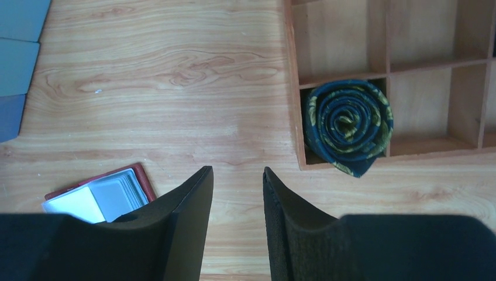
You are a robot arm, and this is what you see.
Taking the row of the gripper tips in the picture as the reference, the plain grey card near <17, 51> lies above it.
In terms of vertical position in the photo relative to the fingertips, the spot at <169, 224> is further down.
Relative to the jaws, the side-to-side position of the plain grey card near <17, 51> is 25.5 centimetres left.
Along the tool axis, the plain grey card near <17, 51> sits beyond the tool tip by 17.9 centimetres.
